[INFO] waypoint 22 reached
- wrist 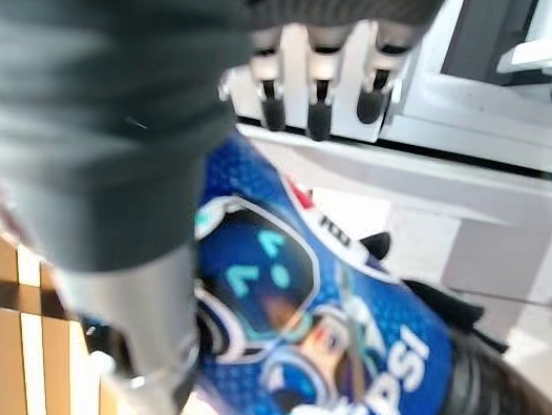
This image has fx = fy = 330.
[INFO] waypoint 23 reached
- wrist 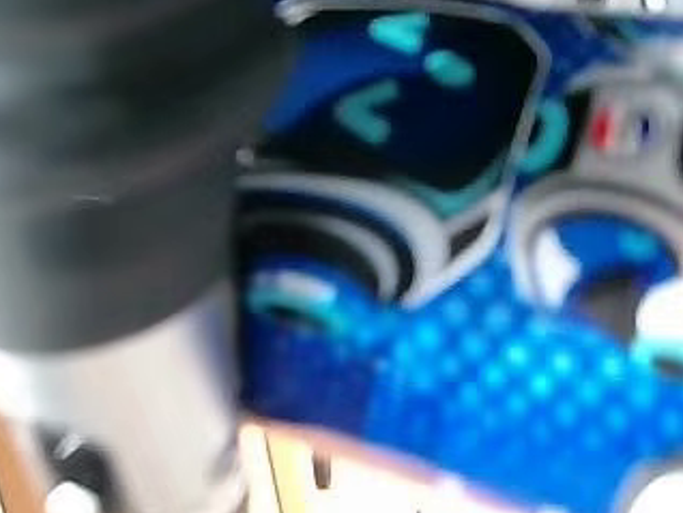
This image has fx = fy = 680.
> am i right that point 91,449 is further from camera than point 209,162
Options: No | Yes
Yes
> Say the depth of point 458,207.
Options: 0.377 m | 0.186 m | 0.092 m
0.092 m
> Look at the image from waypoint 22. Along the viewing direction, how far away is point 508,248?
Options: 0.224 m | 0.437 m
0.224 m
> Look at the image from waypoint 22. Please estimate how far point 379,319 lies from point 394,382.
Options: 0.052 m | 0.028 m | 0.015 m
0.015 m
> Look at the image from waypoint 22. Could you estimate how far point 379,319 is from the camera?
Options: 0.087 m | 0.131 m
0.087 m
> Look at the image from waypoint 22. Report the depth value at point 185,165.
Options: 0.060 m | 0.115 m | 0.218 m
0.060 m
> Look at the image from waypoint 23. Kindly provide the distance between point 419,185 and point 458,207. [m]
0.006 m
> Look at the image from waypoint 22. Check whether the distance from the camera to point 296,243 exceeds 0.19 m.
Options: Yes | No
No
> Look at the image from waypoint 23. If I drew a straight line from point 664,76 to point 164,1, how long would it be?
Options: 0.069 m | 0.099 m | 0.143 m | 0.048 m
0.069 m
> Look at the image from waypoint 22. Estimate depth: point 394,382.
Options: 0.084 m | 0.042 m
0.084 m
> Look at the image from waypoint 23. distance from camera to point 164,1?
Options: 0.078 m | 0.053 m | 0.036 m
0.053 m
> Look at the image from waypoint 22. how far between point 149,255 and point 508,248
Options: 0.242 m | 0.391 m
0.242 m
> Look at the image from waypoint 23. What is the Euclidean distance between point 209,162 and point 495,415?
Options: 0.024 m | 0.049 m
0.049 m
